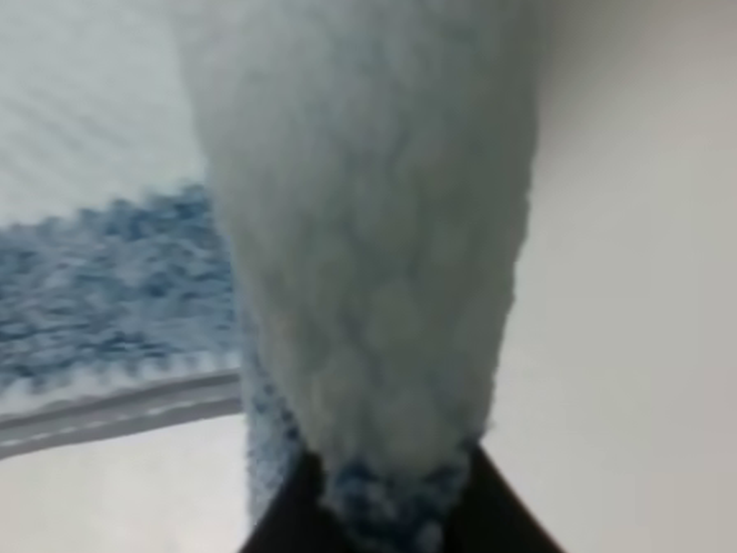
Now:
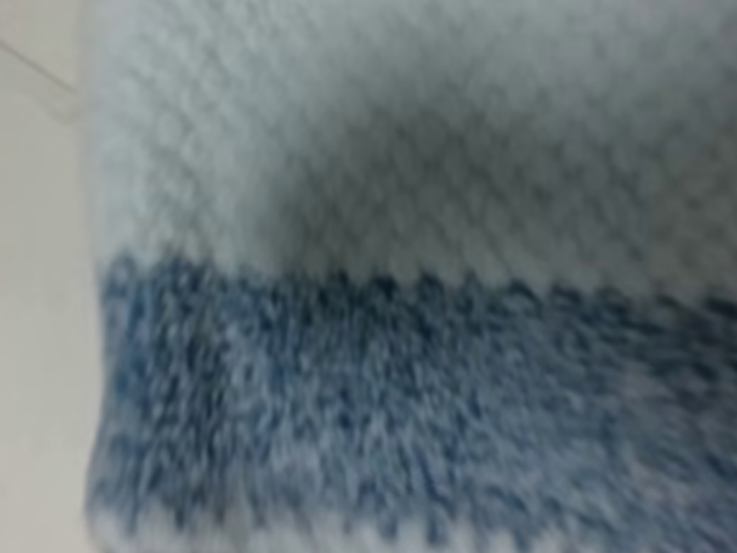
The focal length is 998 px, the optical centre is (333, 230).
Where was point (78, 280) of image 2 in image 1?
out of view
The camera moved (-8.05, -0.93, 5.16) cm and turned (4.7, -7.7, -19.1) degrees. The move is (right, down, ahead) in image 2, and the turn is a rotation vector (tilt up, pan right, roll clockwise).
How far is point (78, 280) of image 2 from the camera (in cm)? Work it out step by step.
In image 1: out of view, so can't triangulate
Depth ≈ 23.0 cm
